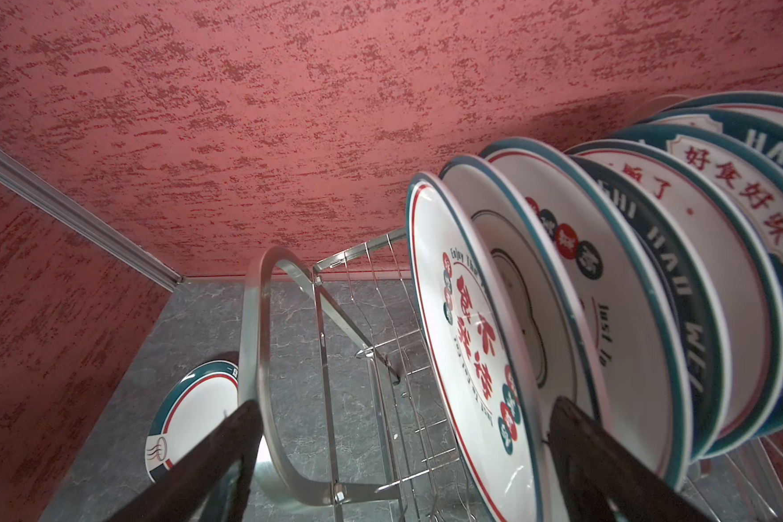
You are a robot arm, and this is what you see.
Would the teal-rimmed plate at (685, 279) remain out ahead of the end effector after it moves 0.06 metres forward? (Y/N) N
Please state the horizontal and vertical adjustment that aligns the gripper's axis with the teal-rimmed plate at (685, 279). The gripper should go 11.8 centimetres right and 2.3 centimetres up.
